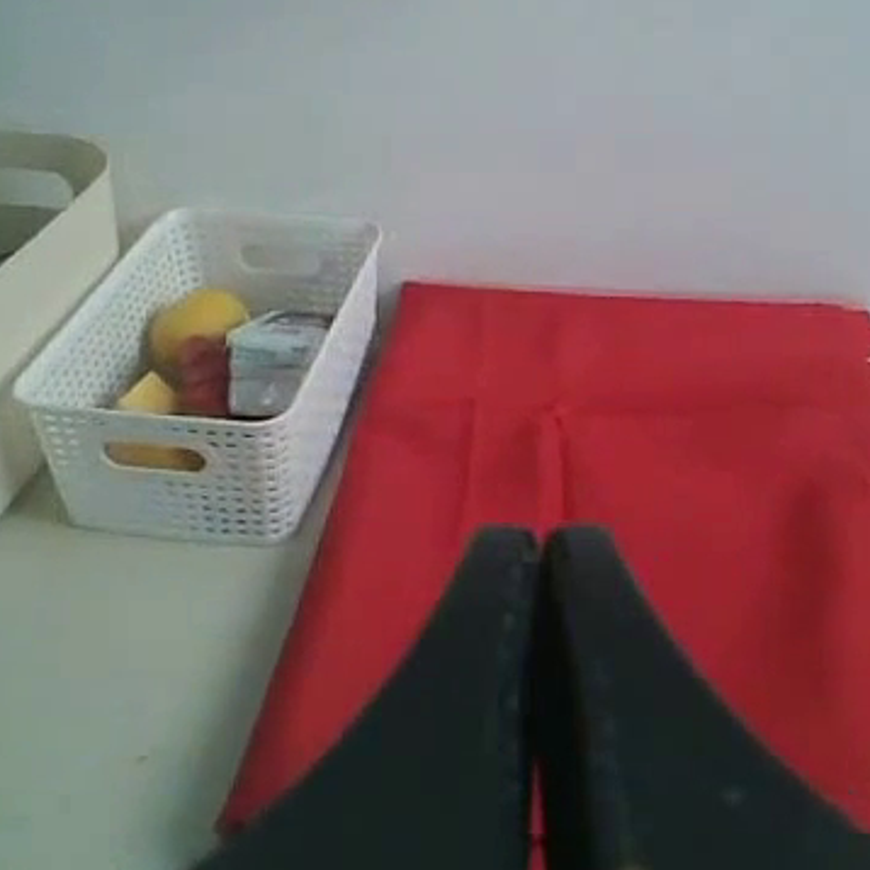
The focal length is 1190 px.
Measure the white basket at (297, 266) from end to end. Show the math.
Physical size ≈ 17.5 cm
Opposite edges: (31, 364), (354, 385)
Size in the image = √((354 - 31)² + (385 - 364)²) = 324 px
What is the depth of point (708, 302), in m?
0.79
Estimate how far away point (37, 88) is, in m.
0.74
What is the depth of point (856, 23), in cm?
67.4
